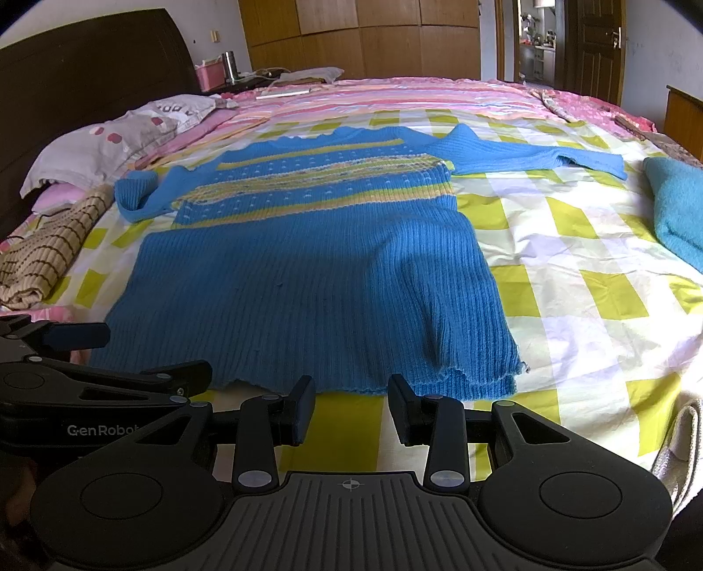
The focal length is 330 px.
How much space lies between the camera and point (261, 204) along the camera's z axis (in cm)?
30.7

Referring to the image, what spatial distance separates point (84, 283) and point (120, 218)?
0.482ft

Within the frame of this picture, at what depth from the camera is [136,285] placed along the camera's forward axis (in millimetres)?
244

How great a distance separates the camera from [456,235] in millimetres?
229

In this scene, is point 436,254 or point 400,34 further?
point 400,34

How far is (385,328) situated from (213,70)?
1.719 m

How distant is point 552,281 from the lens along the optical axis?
0.737 ft

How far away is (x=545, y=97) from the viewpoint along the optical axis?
71.5cm

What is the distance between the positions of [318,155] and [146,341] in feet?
0.964

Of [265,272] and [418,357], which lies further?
[265,272]

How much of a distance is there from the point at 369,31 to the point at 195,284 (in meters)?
2.281

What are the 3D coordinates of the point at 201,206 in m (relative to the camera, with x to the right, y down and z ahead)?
(-0.167, -0.108, 0.327)

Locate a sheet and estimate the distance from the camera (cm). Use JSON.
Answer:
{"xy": [570, 263], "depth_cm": 23.6}

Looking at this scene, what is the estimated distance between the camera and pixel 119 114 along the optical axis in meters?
0.797

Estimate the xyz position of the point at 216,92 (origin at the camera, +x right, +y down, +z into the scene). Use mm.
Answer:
(-645, -1010, 1228)

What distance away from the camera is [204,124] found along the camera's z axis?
0.752 meters

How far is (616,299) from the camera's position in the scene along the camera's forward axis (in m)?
0.203

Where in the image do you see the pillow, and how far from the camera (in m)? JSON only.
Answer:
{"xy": [100, 144], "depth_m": 0.468}

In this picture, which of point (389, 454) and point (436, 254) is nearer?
point (389, 454)
